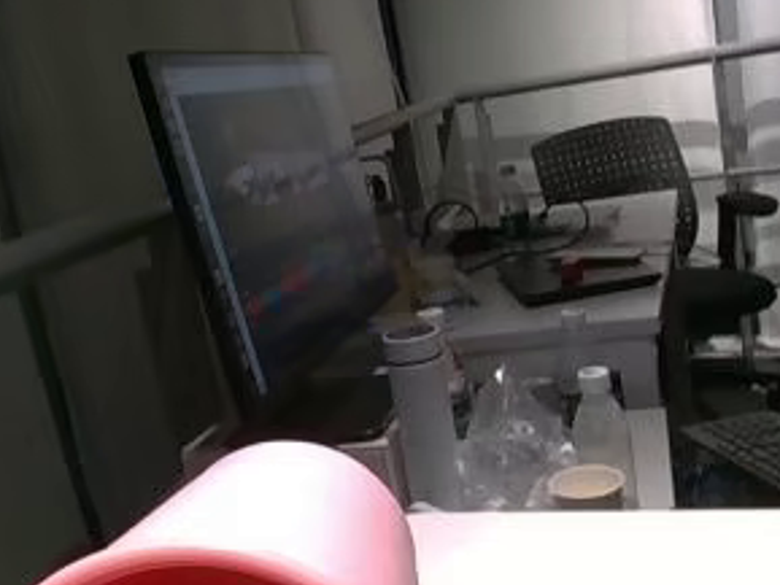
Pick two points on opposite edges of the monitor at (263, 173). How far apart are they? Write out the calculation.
Real span ~ 35.8 cm
Opposite edges: (226, 54), (323, 360)
Apparent span = sqrt((323 - 226)**2 + (360 - 54)**2) = 321 px
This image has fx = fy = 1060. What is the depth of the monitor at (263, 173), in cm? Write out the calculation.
Depth = focal length * real span / apparent span = 1060 * 35.8 / 321 = 118.2 cm
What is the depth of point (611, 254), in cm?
176.6
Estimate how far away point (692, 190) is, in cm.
269.5
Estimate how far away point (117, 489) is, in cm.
148.8
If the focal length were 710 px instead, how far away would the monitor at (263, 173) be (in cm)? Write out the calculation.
Depth = focal length * real span / apparent span = 710 * 35.8 / 321 = 79.2 cm
